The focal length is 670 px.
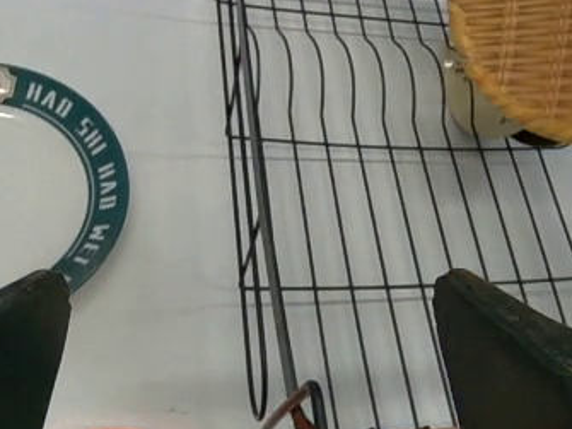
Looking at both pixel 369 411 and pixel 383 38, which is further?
pixel 383 38

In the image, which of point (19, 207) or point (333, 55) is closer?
point (19, 207)

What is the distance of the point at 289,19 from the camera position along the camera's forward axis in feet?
1.925

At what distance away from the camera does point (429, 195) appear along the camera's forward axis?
530 millimetres

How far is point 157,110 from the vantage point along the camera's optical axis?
50.9 cm

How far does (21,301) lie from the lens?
12.4cm

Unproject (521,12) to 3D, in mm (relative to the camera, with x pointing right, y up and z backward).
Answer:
(121, 104, -343)

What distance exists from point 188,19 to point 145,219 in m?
0.193

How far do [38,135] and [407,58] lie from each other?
1.054ft

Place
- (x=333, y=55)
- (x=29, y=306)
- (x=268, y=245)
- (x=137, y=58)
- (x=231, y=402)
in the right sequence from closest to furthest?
(x=29, y=306) → (x=268, y=245) → (x=231, y=402) → (x=137, y=58) → (x=333, y=55)

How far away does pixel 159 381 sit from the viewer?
41.4 cm

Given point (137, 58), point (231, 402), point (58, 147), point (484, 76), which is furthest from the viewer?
point (137, 58)

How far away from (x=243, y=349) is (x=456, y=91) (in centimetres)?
29.0

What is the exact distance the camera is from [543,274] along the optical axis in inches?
20.40

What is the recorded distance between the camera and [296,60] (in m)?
0.566

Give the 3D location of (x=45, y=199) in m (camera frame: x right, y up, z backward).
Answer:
(-0.164, 0.011, -0.450)

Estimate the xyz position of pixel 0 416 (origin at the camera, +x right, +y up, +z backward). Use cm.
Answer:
(-4.9, -3.5, -11.4)

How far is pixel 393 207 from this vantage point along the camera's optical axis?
0.517 m

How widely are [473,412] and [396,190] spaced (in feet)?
1.326

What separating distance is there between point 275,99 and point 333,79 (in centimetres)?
5.9

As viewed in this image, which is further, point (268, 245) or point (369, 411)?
point (369, 411)

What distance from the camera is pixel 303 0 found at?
1.976 feet

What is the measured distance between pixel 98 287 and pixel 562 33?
0.311 meters
